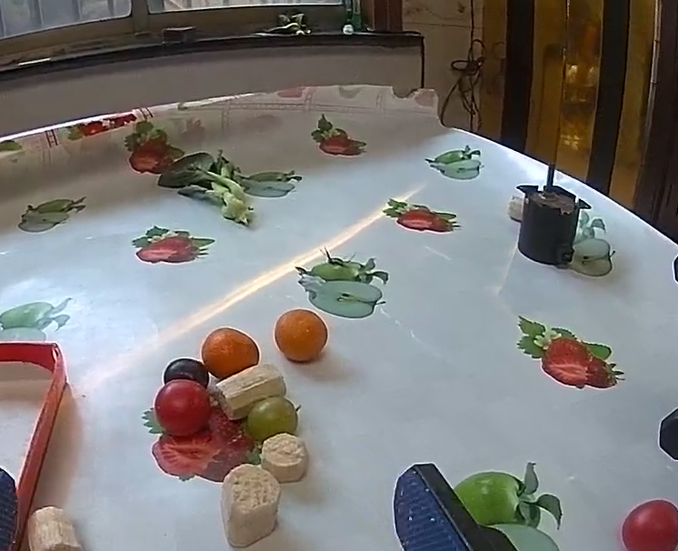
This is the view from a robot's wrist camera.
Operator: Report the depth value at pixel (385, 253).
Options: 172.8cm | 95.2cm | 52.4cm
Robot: 52.4cm
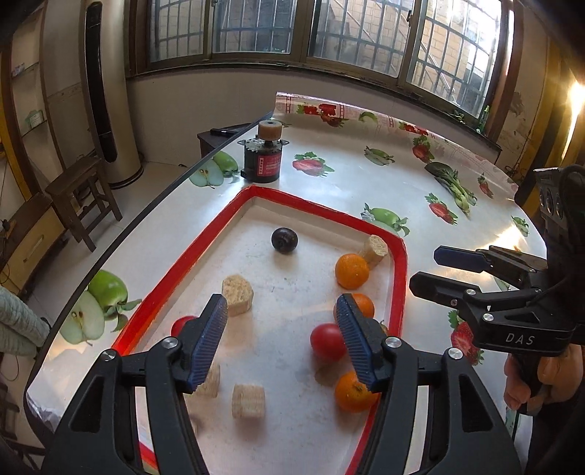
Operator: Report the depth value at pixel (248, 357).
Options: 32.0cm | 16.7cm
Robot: 16.7cm
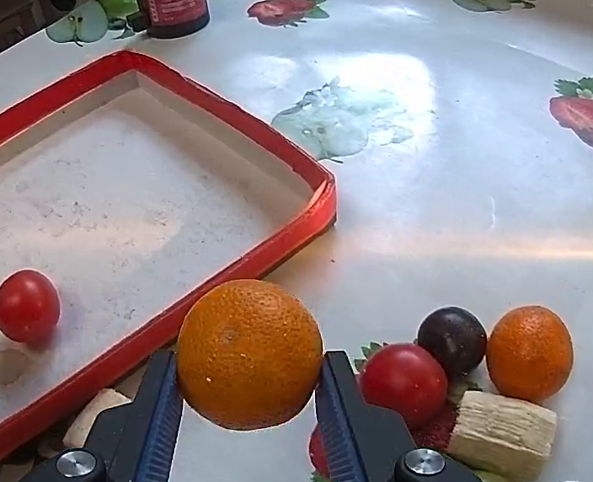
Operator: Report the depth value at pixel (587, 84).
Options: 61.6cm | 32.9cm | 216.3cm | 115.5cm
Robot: 32.9cm
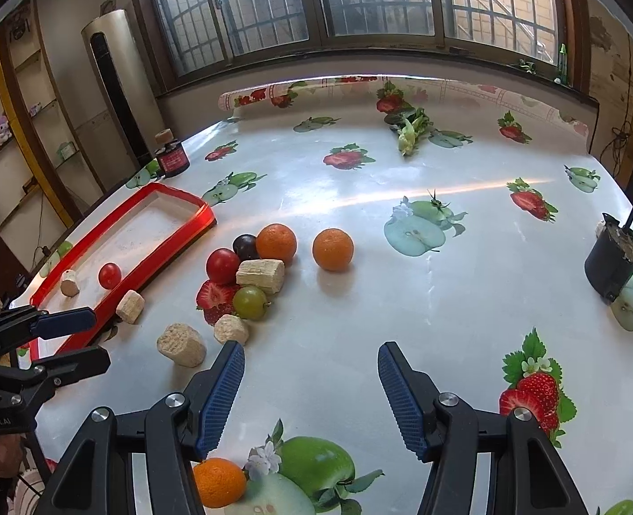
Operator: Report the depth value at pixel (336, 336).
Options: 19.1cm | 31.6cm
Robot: 19.1cm
